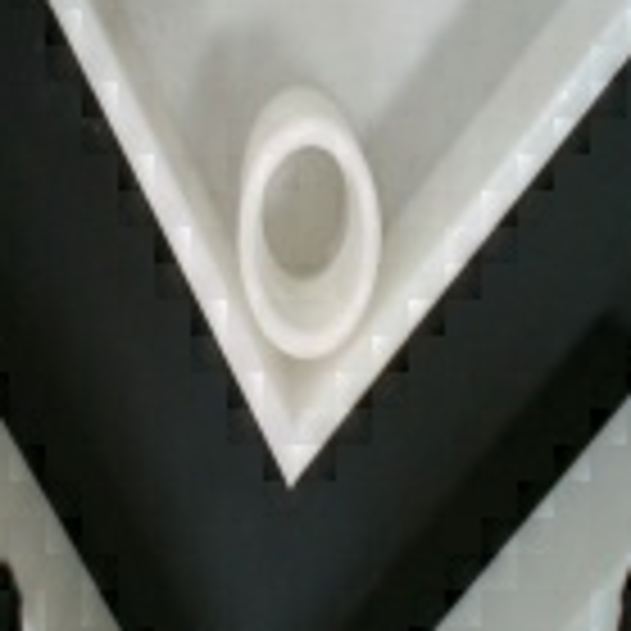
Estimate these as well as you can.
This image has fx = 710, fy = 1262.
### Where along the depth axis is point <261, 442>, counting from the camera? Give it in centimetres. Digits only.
20.2

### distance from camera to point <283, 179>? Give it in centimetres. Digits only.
18.9

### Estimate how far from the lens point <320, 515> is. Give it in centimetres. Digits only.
20.8

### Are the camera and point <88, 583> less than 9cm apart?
No.

